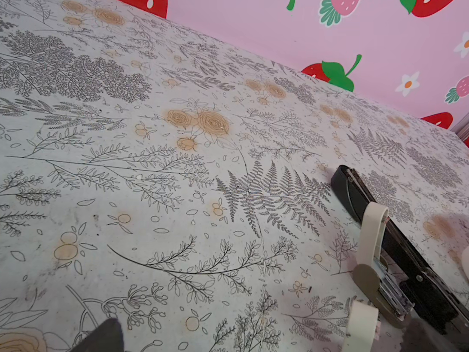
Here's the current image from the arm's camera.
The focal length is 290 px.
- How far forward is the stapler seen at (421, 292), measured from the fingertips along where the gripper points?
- 15 cm.
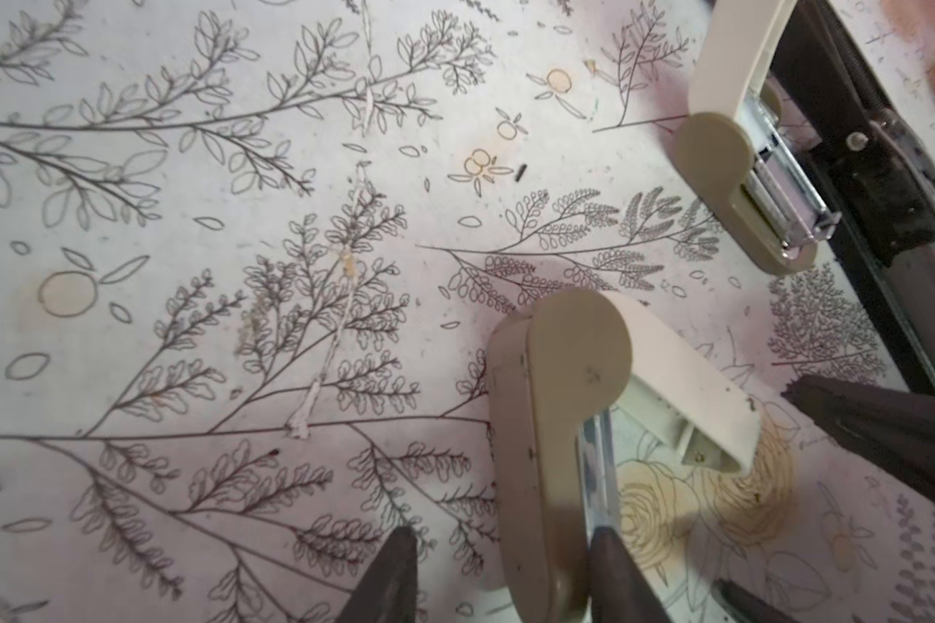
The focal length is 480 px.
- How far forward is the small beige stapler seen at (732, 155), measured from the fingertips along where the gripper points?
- 9 cm.
